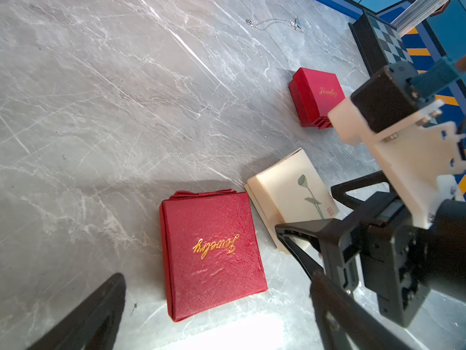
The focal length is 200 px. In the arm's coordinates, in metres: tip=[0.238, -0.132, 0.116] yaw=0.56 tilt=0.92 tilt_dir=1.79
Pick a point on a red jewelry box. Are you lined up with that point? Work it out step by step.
Red jewelry box: pixel (212, 264)
Spot straight below the gripper: (184, 272)
Gap right in the picture ≈ 0.024 m
Gap up in the picture ≈ 0.005 m
Picture right, in the arm's axes = (cos(yaw), sin(yaw)) = (cos(0.56), sin(0.56)) = (0.847, 0.531)
Picture up, in the arm's axes = (-sin(yaw), cos(yaw)) = (-0.531, 0.847)
Move = gap right × picture right + gap up × picture up = 0.024 × (0.847, 0.531) + 0.005 × (-0.531, 0.847) = (0.018, 0.017) m
Target = tip + move = (0.238, -0.132) + (0.018, 0.017) = (0.256, -0.115) m
Distance to move = √(0.018² + 0.017²) = 0.025 m
Lined up (within 0.02 m)? 0.025 ≥ 0.02, so no
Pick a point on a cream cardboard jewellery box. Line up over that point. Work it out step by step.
Cream cardboard jewellery box: pixel (290, 196)
Spot straight below the gripper: (184, 272)
Gap right in the picture ≈ 0.118 m
Gap up in the picture ≈ 0.069 m
Picture right, in the arm's axes = (cos(yaw), sin(yaw)) = (cos(0.56), sin(0.56)) = (0.847, 0.531)
Picture up, in the arm's axes = (-sin(yaw), cos(yaw)) = (-0.531, 0.847)
Move = gap right × picture right + gap up × picture up = 0.118 × (0.847, 0.531) + 0.069 × (-0.531, 0.847) = (0.063, 0.121) m
Target = tip + move = (0.238, -0.132) + (0.063, 0.121) = (0.301, -0.011) m
Distance to move = √(0.063² + 0.121²) = 0.136 m
Lined up before moving (within 0.02 m)? 0.136 ≥ 0.02, so no
